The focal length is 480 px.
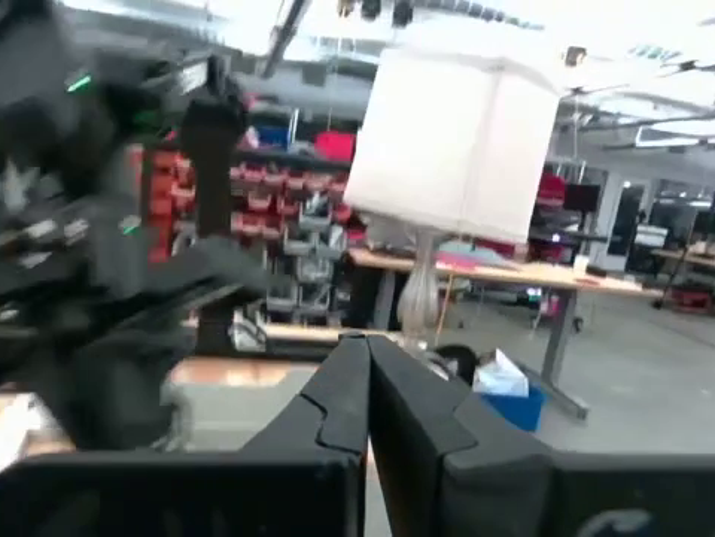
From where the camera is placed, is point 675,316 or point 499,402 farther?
point 675,316

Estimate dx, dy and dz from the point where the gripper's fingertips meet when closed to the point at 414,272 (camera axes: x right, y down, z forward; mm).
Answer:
(79, -14, 587)

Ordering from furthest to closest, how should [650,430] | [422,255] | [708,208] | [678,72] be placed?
[708,208]
[678,72]
[650,430]
[422,255]

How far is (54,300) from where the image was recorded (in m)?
0.21

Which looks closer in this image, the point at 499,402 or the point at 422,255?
the point at 422,255

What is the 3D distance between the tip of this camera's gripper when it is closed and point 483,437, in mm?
50

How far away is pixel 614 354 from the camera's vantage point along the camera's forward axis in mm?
3942

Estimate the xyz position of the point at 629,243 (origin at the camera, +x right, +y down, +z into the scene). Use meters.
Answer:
(2.870, -0.261, 5.348)

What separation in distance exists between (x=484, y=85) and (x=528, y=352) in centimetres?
313.0

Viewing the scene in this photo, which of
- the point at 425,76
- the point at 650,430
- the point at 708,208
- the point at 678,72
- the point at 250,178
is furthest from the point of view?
the point at 708,208

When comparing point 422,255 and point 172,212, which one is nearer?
point 422,255

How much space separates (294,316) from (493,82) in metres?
1.89

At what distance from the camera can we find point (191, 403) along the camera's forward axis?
0.52 m

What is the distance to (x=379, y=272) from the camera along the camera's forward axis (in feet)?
8.84

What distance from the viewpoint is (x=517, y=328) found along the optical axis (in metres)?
3.94

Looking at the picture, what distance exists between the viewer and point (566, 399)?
2.80m

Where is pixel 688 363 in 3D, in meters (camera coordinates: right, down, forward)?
(2.625, 0.754, 4.035)

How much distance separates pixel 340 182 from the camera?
89.49 inches

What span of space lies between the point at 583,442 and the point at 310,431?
9.080 feet

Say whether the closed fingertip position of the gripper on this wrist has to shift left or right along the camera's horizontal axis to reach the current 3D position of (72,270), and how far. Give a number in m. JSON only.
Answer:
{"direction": "left", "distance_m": 0.128}

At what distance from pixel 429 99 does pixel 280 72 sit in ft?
14.39

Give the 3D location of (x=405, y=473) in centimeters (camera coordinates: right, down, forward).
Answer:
(0.7, 3.1, 7.2)

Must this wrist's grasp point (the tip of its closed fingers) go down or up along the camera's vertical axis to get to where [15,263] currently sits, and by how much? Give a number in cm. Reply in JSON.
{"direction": "up", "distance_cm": 2.1}

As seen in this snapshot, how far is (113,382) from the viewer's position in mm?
223

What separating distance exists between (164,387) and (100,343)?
1.60 inches

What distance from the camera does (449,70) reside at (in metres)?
0.56

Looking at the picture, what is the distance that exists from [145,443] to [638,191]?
19.554 ft
